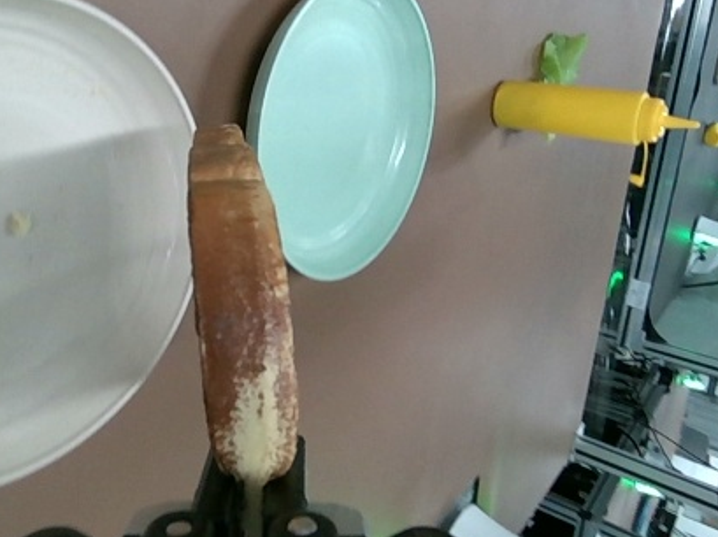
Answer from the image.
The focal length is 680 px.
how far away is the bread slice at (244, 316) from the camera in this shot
Approximately 12.4 cm.
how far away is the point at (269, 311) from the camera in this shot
Approximately 12.6 cm.
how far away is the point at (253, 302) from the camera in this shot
Approximately 12.5 cm.
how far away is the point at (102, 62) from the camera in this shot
Approximately 27.6 cm.
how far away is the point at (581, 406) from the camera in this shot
Approximately 148.8 cm.
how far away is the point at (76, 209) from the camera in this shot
Approximately 29.2 cm.
